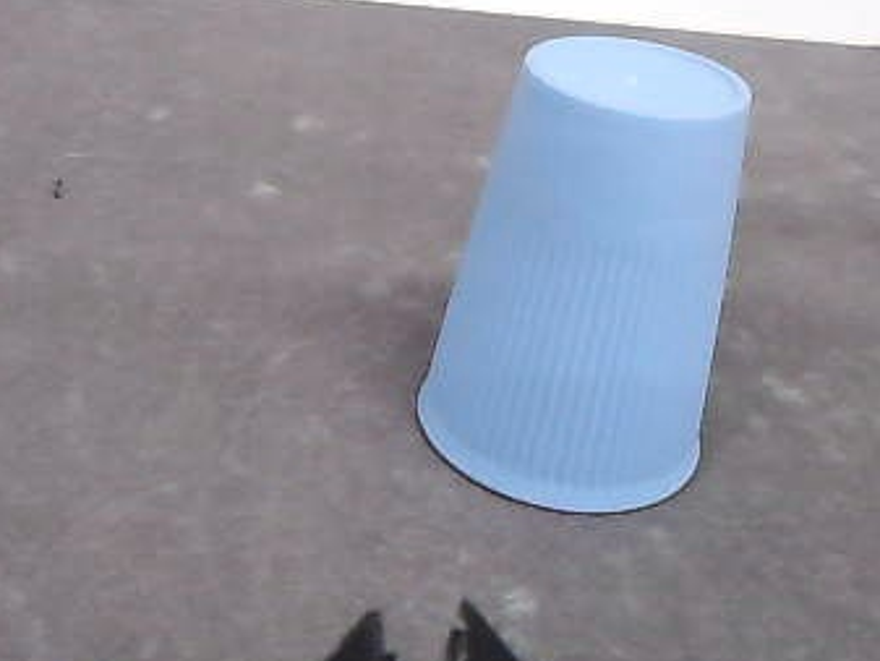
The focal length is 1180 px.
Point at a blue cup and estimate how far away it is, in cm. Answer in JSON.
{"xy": [562, 393], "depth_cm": 31.1}
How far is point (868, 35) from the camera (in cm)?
74.7
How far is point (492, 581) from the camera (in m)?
0.299
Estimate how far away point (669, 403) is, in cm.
31.9
